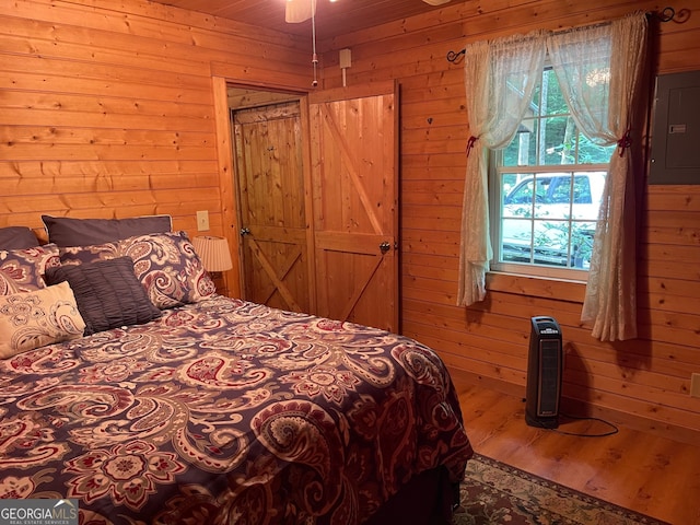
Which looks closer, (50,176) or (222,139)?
(50,176)

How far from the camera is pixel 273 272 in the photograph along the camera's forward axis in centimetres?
477

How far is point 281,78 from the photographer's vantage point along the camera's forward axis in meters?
3.71

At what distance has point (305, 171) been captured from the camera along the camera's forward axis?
4051 millimetres

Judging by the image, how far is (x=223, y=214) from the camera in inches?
135

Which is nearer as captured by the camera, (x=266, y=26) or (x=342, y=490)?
(x=342, y=490)

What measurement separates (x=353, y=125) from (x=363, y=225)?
2.43 ft

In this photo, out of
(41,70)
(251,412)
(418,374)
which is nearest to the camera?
(251,412)

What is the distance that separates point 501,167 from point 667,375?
4.92 ft

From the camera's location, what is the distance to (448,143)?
3334 mm

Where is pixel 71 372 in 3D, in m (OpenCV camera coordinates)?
(-0.95, 0.38, 1.73)

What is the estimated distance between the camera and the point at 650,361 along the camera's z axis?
2727 mm

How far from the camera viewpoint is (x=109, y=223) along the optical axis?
8.70 ft

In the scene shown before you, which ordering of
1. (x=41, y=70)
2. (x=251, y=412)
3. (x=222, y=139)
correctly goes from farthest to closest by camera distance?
(x=222, y=139), (x=41, y=70), (x=251, y=412)

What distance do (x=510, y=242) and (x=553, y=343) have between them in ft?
2.53

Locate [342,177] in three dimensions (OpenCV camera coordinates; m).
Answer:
(-0.05, -0.64, 3.82)

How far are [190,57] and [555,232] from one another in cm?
250

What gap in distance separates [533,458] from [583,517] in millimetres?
460

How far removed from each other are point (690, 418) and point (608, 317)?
0.66 m

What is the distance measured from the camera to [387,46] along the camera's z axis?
3.56m

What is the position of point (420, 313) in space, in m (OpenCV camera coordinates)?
(0.52, 0.37, 3.71)

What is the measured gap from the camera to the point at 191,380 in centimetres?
162

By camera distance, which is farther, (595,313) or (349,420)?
(595,313)
